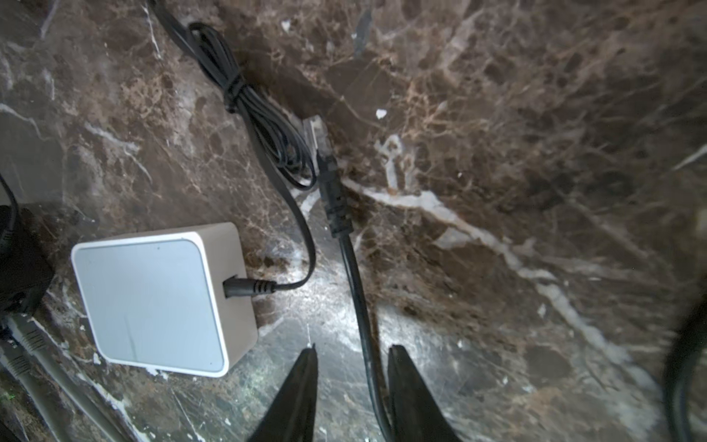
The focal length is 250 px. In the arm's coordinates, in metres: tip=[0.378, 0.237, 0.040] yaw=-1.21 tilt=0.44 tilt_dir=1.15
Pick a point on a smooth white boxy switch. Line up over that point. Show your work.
Smooth white boxy switch: at (165, 321)
Spot straight below the gripper: (365, 327)
Error right in the picture ~ -0.099 m
Error up in the picture ~ -0.003 m
Picture right, in the arm's axes = (cos(yaw), sin(yaw)) = (cos(-1.21), sin(-1.21)) = (0.353, -0.936)
Picture up, in the arm's axes = (-sin(yaw), cos(yaw)) = (0.936, 0.353)
Move = error right * picture right + error up * picture up = -0.099 * (0.353, -0.936) + (-0.003) * (0.936, 0.353) = (-0.038, 0.092) m
Goal = tip + move = (0.378, 0.237) + (-0.038, 0.092) = (0.340, 0.329) m
Distance to move = sqrt((-0.038)**2 + 0.092**2) = 0.100 m
Already lined up (within 0.02 m)? 0.100 >= 0.02, so no
